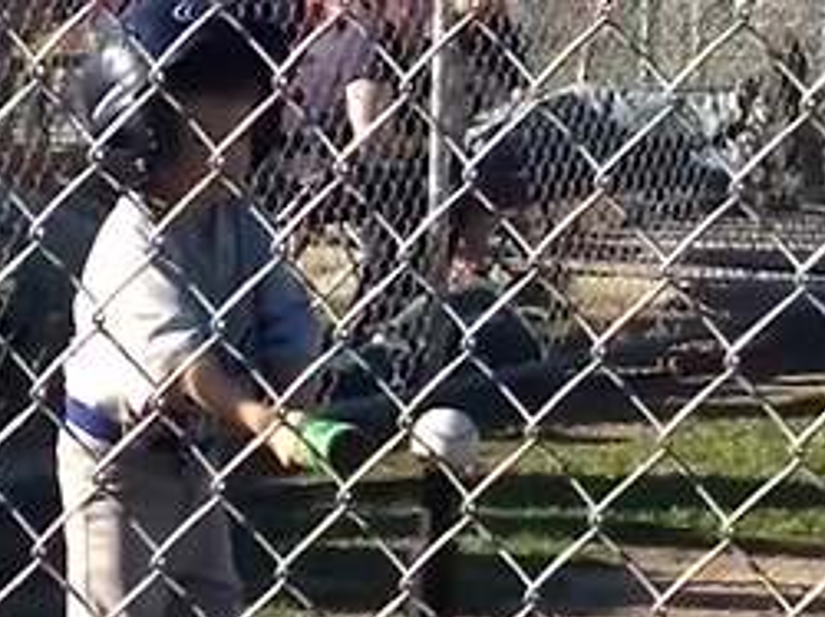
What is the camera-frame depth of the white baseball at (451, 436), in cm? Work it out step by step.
Edges: (409, 447), (483, 447)
Actual size across the line of sight: about 10.2 cm
Size in the image = 483 - 409 = 74 px
Focal length: about 3590 px
Distance from the camera = focal length * actual size / size in the image = 3590 * 10.2 / 74 = 494.8 cm
